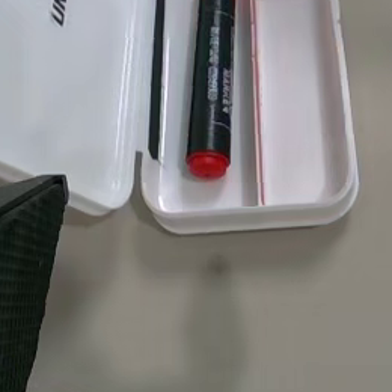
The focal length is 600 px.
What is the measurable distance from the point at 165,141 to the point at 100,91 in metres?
0.037

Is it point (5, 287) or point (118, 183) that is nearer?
point (5, 287)

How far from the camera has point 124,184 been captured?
24.9cm

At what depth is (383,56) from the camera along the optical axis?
0.260 m

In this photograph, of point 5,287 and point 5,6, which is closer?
point 5,287

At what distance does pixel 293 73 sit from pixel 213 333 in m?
0.121

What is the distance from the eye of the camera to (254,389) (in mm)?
223

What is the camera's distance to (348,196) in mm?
231

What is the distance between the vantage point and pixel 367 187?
23.9 centimetres

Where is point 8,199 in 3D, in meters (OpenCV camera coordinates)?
(-0.027, 0.000, 0.089)

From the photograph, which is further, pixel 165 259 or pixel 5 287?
pixel 165 259

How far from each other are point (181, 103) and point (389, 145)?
95mm

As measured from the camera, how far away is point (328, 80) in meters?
0.262

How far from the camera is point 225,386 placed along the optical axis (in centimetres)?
22.6

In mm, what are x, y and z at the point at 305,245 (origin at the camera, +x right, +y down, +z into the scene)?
(44, 19, 237)

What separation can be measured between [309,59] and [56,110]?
11.8cm

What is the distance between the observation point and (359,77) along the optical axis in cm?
25.9

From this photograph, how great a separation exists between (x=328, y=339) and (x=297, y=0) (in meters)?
0.162

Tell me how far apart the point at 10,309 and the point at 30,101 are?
0.482 ft

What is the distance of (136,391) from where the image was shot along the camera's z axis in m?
0.236

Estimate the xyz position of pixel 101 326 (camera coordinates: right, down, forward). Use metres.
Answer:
(-0.039, 0.054, 0.251)
